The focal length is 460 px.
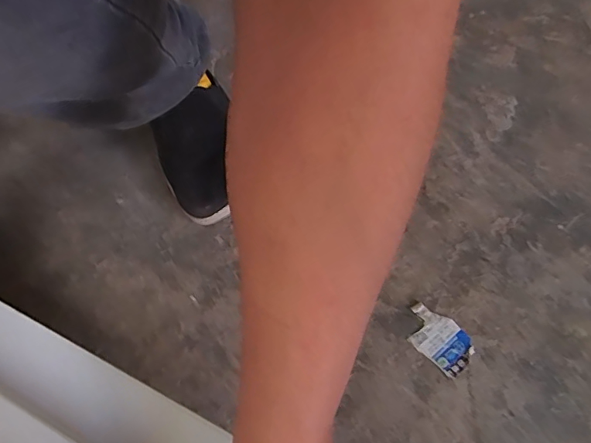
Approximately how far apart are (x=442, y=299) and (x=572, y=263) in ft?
0.471

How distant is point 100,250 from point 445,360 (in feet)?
1.209

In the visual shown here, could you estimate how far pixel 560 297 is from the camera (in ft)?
1.490

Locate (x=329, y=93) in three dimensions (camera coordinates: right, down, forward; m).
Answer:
(0.011, -0.042, 0.151)

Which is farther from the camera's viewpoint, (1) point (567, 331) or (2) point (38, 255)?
(2) point (38, 255)

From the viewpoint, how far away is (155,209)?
515 millimetres

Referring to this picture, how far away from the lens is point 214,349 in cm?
44.2

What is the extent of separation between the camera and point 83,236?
50.3cm

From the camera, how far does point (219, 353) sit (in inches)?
17.35

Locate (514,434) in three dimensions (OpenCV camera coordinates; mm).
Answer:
(192, 187, 403)

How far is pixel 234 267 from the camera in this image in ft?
1.585

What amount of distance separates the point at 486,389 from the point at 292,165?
1.155 ft

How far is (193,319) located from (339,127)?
346mm

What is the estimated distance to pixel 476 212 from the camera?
19.52 inches

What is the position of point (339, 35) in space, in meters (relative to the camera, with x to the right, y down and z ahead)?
(0.014, -0.059, 0.146)

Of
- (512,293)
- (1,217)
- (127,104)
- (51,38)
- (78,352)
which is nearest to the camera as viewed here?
(51,38)

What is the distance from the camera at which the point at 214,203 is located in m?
0.476

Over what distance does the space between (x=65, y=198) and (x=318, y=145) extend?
45.3 cm

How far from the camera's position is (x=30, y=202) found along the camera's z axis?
519mm

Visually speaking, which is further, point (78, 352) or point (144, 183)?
point (144, 183)

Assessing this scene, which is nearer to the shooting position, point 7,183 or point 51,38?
point 51,38

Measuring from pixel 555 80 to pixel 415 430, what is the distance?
45.1 centimetres

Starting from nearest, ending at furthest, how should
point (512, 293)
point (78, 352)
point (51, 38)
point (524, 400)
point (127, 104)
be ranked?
point (51, 38) < point (78, 352) < point (127, 104) < point (524, 400) < point (512, 293)
